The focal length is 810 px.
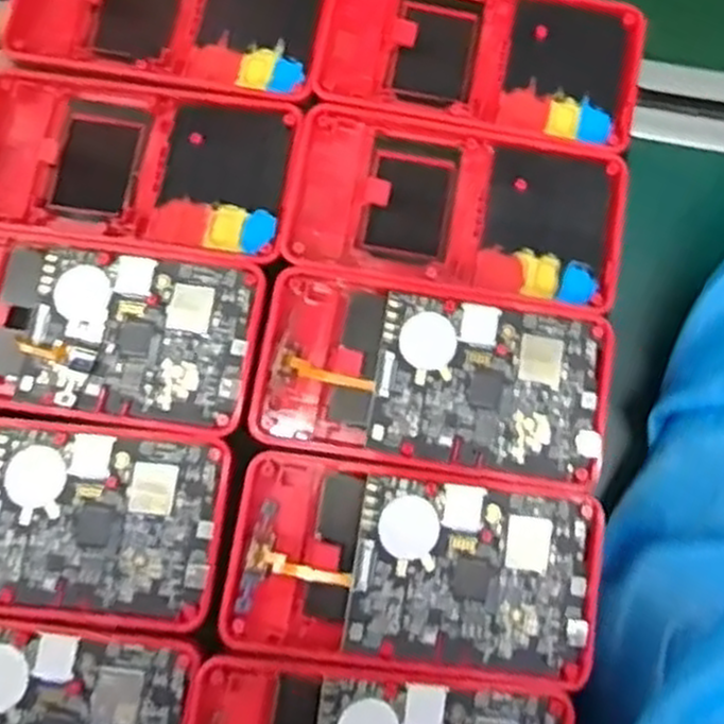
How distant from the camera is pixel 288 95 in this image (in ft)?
0.992

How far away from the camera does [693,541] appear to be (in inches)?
12.14

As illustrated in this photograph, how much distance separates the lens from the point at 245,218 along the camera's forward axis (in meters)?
0.305

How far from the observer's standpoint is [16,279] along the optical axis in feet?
1.036

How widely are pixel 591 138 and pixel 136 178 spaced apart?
175 millimetres

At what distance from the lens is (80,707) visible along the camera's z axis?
0.988ft

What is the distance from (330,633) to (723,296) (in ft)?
0.606

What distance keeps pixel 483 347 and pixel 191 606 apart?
0.129m

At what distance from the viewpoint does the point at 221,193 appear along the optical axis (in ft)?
1.006

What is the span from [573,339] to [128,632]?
0.178 m

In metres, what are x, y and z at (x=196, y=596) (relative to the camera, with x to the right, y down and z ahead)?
(-0.052, 0.074, 0.299)

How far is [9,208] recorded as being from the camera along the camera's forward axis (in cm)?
31.7

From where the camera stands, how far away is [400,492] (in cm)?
29.0

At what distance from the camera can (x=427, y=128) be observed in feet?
0.968

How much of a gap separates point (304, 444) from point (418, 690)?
0.087m

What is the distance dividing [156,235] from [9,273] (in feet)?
0.183

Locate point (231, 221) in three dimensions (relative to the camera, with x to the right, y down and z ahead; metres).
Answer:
(-0.047, -0.054, 0.305)

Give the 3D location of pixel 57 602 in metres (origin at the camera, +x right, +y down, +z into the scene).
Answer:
(-0.098, 0.075, 0.304)
